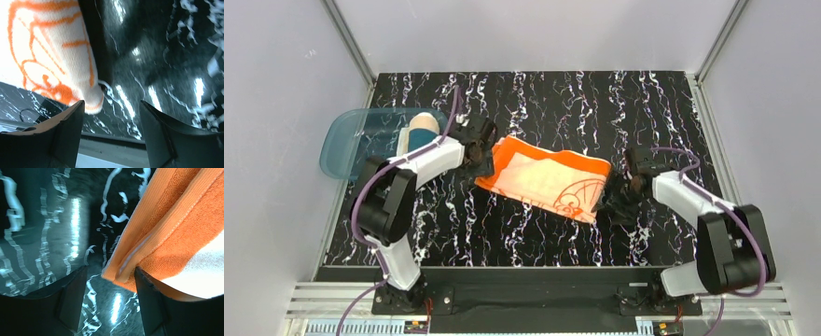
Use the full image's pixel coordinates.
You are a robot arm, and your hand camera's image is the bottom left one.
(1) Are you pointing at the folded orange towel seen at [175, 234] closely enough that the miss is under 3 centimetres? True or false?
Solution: False.
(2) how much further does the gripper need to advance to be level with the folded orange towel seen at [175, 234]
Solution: Around 1.7 centimetres.
